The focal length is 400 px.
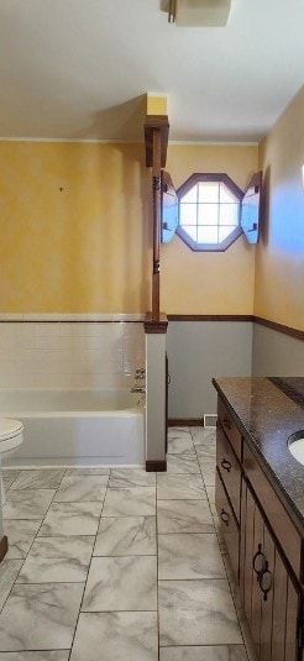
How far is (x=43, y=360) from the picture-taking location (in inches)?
145

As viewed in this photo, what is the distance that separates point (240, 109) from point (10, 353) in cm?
275

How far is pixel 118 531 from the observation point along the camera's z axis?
2170 mm

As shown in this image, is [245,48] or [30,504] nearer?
[245,48]

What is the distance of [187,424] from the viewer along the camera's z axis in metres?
3.77

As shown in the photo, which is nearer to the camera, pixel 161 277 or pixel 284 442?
pixel 284 442

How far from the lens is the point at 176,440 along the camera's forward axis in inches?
135

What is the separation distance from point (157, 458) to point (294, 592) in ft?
6.55

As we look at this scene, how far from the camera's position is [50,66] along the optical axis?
2294 mm

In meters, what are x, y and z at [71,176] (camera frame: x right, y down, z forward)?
(-0.71, -1.35, 3.54)

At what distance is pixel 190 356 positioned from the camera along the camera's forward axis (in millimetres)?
3693

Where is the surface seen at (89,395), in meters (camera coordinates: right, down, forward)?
(-0.56, 0.60, 3.65)

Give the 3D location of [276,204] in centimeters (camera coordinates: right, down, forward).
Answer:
(94, -95, 297)

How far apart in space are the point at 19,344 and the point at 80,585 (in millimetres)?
2313

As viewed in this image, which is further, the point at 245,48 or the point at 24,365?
the point at 24,365

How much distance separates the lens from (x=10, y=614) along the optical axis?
1.65 metres

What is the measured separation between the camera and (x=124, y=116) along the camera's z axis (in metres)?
2.99

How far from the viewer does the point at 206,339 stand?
3677 mm

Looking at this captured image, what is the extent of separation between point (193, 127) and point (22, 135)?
4.72ft

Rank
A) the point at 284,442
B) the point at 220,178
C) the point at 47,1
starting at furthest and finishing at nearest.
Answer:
the point at 220,178 > the point at 47,1 > the point at 284,442

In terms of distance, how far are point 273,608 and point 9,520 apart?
5.63ft

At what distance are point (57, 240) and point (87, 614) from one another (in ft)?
9.32

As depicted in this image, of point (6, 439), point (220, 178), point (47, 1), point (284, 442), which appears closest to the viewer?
point (284, 442)
